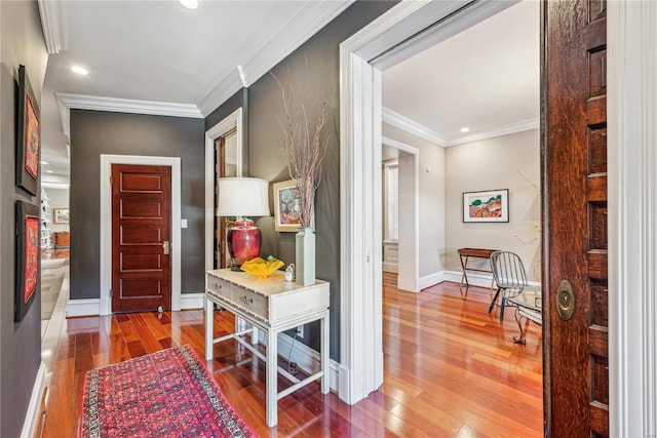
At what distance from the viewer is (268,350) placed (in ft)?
5.50

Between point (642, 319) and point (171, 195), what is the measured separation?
4.38m

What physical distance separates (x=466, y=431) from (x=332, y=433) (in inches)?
30.6

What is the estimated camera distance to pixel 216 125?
362 cm

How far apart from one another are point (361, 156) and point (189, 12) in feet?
5.66

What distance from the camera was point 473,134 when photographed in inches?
197

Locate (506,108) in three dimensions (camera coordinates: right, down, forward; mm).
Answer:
(2477, -1542, 3920)

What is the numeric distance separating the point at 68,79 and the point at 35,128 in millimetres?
2012

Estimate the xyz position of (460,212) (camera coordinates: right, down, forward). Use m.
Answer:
(2.46, -0.11, 5.26)

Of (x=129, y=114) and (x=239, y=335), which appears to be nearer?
(x=239, y=335)

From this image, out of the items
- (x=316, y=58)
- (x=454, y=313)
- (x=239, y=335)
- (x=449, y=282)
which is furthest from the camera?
(x=449, y=282)

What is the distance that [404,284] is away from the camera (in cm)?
485

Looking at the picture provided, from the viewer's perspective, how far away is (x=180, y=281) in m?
3.86

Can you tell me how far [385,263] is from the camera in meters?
6.45

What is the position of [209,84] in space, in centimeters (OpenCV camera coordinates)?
(-138, -157, 329)

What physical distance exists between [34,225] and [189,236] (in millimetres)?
2300

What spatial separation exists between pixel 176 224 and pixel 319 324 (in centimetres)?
275

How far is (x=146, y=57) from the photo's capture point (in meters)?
2.73

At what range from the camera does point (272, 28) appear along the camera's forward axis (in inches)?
90.9

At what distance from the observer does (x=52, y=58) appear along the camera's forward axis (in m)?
2.71

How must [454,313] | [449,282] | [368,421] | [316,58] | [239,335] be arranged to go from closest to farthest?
[368,421], [316,58], [239,335], [454,313], [449,282]

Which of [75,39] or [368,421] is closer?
[368,421]

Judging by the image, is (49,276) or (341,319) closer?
(341,319)
